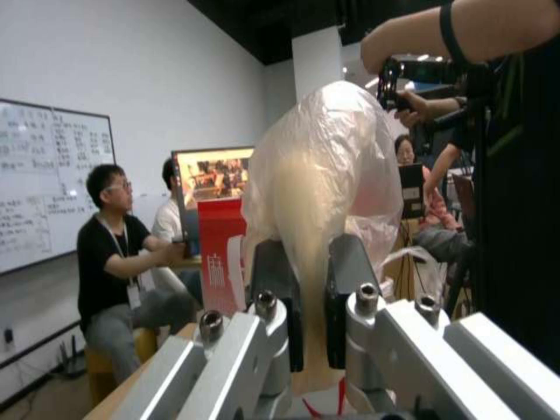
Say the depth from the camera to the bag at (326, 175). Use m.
0.108 metres
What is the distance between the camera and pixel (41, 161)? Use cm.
220.5 centimetres
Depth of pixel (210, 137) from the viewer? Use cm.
453.1 centimetres
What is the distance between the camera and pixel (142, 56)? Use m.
3.310 metres
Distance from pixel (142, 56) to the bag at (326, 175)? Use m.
3.837 metres
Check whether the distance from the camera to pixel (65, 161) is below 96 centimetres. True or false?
False
